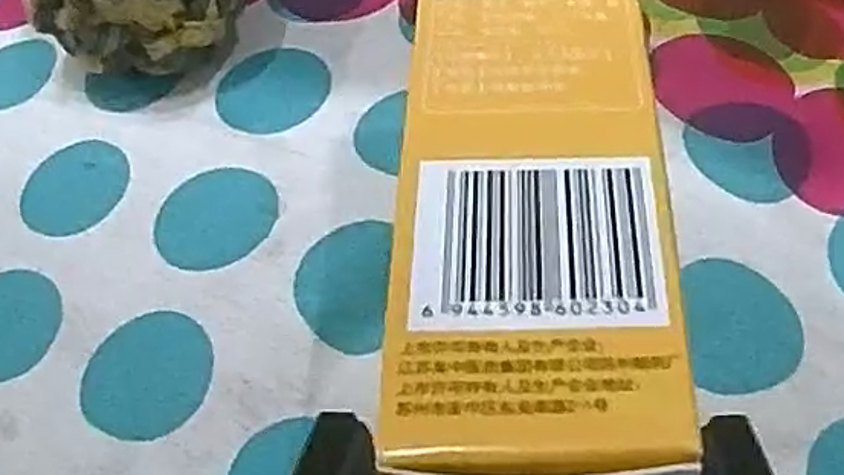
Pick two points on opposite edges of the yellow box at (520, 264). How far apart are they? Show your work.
Real size ≈ 2.9 cm
Opposite edges: (393, 264), (675, 264)
Size in the image = 675 − 393 = 282 px
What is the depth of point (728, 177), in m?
0.166
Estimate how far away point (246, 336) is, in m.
0.147
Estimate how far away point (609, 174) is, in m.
0.102
